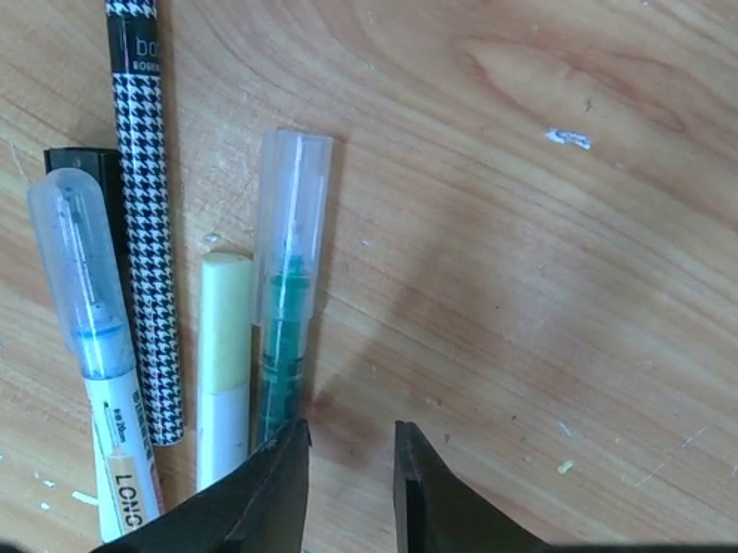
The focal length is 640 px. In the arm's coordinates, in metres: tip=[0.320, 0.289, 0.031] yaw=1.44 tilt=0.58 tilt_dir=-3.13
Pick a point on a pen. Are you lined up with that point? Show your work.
Pen: pixel (296, 152)
Spot straight below the gripper: (355, 421)
Offset right in the picture ≈ -0.011 m
Offset up in the picture ≈ 0.063 m
Picture right, in the arm's axes = (cos(yaw), sin(yaw)) = (cos(1.44), sin(1.44)) = (0.130, 0.991)
Picture up, in the arm's axes = (-sin(yaw), cos(yaw)) = (-0.991, 0.130)
Move = offset right × picture right + offset up × picture up = -0.011 × (0.130, 0.991) + 0.063 × (-0.991, 0.130) = (-0.064, -0.003) m
New position = tip + move = (0.320, 0.289) + (-0.064, -0.003) = (0.256, 0.286) m
Distance to move = √((-0.064)² + (-0.003)²) = 0.064 m
Lined up (within 0.02 m)? 0.064 ≥ 0.02, so no
